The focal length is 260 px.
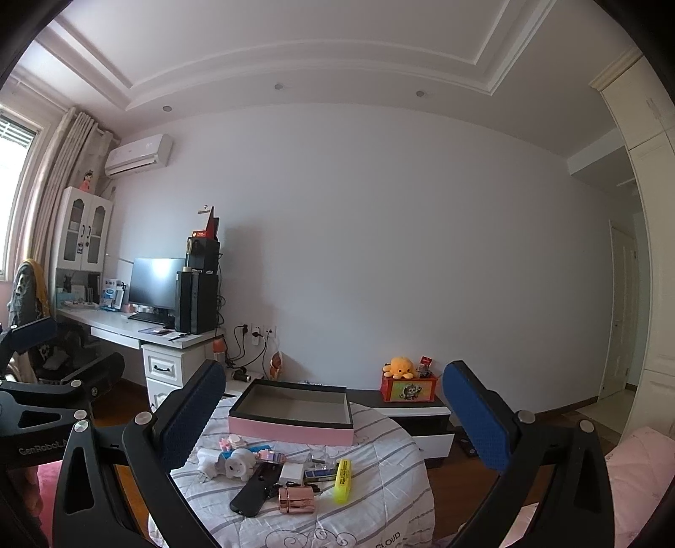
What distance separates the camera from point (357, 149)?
170.5 cm

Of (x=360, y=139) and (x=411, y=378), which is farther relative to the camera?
(x=360, y=139)

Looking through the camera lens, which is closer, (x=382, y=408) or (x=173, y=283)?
(x=382, y=408)

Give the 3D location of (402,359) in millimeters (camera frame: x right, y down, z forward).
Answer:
(418, 421, 1475)

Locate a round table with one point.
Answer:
[380,506]

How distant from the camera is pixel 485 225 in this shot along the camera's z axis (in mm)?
1667

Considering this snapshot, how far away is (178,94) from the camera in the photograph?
1414 mm

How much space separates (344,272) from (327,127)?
3.731ft

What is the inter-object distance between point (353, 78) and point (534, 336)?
242.0 centimetres

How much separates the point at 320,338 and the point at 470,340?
1.05 m

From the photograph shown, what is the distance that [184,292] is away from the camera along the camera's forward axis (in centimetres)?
134.6

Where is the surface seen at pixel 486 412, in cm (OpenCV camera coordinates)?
(5.2, 4.2, 7.0)

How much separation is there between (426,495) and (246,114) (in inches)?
97.93

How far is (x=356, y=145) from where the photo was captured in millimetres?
1707

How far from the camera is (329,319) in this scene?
65.69 inches

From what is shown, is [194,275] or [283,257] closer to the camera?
[194,275]

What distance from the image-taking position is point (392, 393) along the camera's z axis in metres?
1.44

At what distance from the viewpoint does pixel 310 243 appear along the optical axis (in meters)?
1.69
